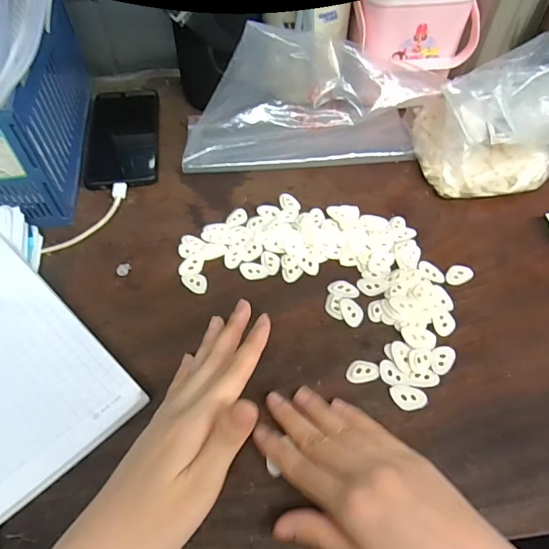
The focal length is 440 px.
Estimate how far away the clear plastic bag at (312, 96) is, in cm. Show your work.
Endpoints: (212, 95), (439, 93)
Actual span ≈ 23.9 cm
Span in the image = √((439 - 212)² + (95 - 93)²) = 227 px
Depth = focal length · actual span / span in the image = 440 · 23.9 / 227 = 46.3 cm
